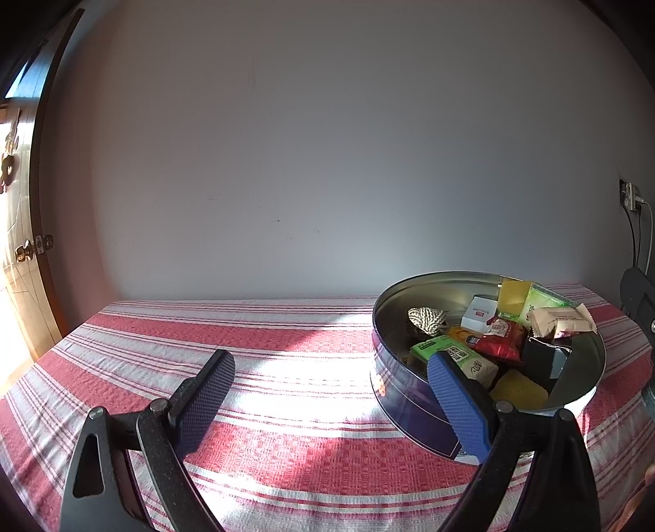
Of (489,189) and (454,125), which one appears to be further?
(489,189)

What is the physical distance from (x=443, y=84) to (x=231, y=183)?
1.309 feet

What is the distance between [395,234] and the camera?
1.278ft

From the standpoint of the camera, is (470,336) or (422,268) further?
(422,268)

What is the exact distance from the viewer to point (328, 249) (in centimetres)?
40.6

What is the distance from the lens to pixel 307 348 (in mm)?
294

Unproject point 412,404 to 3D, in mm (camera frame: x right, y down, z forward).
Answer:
(57, 84, 151)

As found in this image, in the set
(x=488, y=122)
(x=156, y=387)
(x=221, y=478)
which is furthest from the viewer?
(x=488, y=122)

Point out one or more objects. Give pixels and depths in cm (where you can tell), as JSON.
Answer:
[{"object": "red-and-white striped tablecloth", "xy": [262, 327], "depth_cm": 34.2}, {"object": "round metal cookie tin", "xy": [393, 393], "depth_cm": 17.1}, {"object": "wooden door", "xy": [16, 229]}]

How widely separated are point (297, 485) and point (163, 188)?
0.505 metres

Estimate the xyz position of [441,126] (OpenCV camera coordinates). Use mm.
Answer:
(180, -248, 318)

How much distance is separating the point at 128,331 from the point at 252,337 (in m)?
0.247

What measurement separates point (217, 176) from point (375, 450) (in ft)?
1.439

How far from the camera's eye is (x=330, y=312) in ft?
1.235

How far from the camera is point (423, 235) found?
1.268 ft

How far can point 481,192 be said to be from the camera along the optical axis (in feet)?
1.148

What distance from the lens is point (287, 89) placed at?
0.313 m

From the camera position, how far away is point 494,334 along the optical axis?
19.9 centimetres
